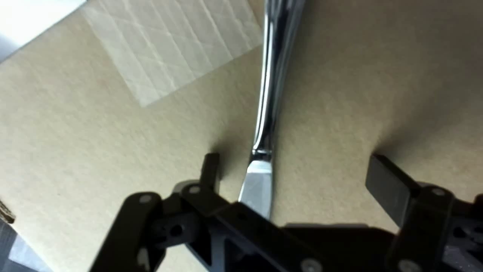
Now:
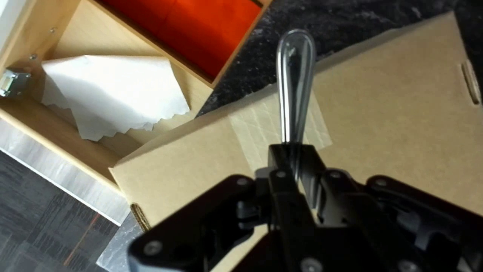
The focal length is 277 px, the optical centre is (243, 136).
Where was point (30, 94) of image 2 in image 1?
out of view
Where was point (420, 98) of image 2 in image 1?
out of view
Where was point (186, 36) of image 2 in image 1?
out of view
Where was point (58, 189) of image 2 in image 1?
hidden
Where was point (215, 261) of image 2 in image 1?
on the gripper
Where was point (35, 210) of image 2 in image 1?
hidden
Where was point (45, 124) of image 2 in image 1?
out of view
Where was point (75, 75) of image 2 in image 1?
out of view
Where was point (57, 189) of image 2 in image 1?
hidden
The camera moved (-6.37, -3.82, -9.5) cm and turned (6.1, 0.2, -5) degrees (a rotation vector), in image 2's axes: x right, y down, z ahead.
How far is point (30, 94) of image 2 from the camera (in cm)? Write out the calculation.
Same point in image 1: out of view, so can't triangulate
Depth by eye ~ 46.7 cm
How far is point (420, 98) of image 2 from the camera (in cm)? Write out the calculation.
Same point in image 1: out of view, so can't triangulate
Depth by eye ~ 23.0 cm
